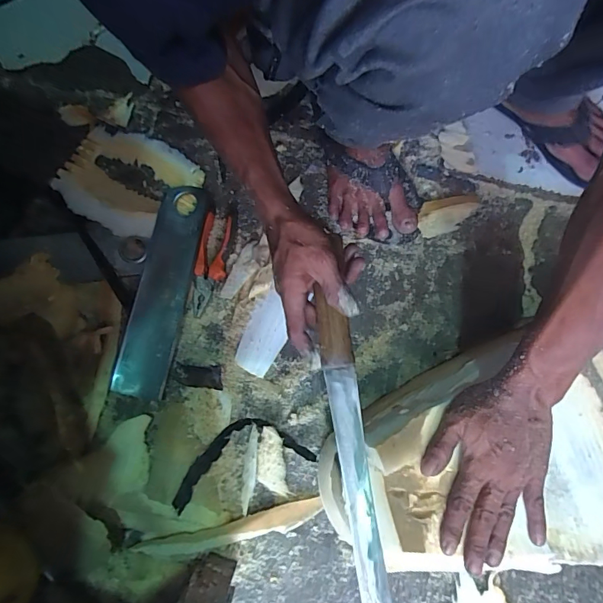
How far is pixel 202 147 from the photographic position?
2.100 feet

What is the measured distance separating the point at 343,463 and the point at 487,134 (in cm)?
51.7

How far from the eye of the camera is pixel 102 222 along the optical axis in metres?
0.598

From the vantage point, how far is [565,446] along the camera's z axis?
1.414 feet

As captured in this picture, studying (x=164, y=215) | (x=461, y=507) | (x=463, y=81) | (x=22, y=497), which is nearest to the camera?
(x=463, y=81)

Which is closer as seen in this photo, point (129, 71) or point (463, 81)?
point (463, 81)

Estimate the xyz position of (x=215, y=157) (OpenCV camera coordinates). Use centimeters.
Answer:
(-13.1, -22.0, 63.5)

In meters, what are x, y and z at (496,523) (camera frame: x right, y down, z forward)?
(0.185, 0.211, 0.395)

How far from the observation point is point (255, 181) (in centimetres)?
41.4

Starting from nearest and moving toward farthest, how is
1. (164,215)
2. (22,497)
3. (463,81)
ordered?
(463,81)
(22,497)
(164,215)

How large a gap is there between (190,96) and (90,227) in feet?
0.929

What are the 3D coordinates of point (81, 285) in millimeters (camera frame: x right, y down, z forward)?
(-311, -23, 589)

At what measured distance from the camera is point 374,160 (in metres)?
0.566

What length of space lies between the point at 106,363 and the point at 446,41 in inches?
21.26

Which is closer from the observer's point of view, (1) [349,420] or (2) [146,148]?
(1) [349,420]

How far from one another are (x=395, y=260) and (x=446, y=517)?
13.18 inches

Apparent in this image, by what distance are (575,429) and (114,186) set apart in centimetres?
66.8

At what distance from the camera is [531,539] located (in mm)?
407

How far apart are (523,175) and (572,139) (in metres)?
0.071

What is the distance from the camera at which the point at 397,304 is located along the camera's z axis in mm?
589

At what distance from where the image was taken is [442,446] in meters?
0.404

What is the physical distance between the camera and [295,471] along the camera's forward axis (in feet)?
1.793
